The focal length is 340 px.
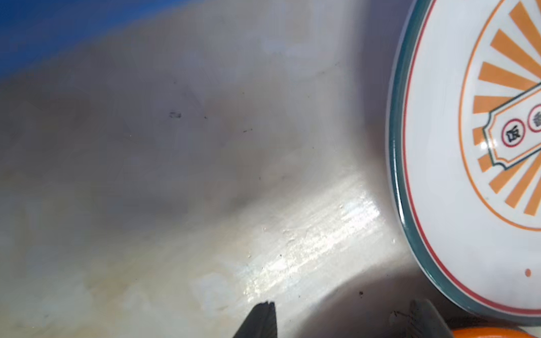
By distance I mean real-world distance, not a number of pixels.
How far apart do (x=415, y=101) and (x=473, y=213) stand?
0.06 metres

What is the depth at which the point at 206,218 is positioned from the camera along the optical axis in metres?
0.13

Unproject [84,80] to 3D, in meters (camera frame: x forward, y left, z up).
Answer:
(0.115, 0.055, 0.026)

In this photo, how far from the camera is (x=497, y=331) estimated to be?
0.14 metres

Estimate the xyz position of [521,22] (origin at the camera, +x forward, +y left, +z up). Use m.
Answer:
(0.113, -0.098, 0.054)

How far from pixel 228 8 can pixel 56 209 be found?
8.2 cm

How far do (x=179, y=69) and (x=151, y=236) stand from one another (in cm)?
5.6

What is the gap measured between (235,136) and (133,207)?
0.04 meters

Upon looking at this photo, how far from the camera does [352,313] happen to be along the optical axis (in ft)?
0.50

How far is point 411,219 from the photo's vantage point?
12.3 cm

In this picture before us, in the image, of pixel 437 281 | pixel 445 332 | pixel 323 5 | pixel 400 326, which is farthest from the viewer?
pixel 400 326

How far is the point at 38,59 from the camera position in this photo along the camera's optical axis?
0.11 metres

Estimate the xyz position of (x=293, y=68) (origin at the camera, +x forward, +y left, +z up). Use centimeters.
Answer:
(11.6, -0.9, 3.3)

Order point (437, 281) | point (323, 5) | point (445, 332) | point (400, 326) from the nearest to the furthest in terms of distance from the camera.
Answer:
point (445, 332), point (323, 5), point (437, 281), point (400, 326)

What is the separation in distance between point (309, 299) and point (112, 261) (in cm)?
7.4

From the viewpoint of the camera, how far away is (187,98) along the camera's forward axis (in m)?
0.12

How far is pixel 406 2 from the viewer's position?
11.1 centimetres

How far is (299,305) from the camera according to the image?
147 millimetres

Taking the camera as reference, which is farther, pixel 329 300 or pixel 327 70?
pixel 329 300

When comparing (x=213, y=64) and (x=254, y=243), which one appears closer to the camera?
(x=213, y=64)

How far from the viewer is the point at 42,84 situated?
0.376 feet

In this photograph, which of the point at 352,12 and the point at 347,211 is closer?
the point at 352,12

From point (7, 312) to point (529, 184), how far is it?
0.668ft
